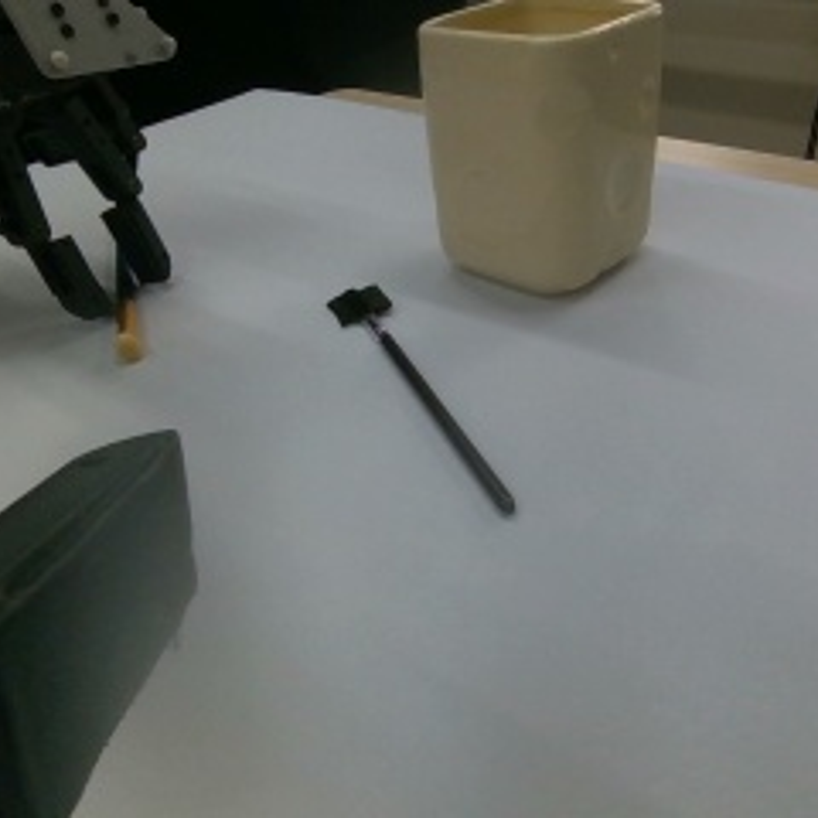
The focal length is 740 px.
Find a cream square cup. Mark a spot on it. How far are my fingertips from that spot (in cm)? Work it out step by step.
Where the fingertips would meet: pixel (534, 450), depth ≈ 11.2 cm
Cream square cup: pixel (540, 66), depth ≈ 27.0 cm
Ahead = object depth - fingertip depth = 27.0 - 11.2 = 15.8 cm
Right of the fingertips ≈ 1.5 cm
Down from the fingertips ≈ -13.1 cm
Distance = √(ahead² + right² + down²) = √(15.8² + 1.5² + (-13.1)²) = 20.6 cm
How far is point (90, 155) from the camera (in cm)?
33.6
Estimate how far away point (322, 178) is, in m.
0.483
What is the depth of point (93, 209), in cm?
46.8
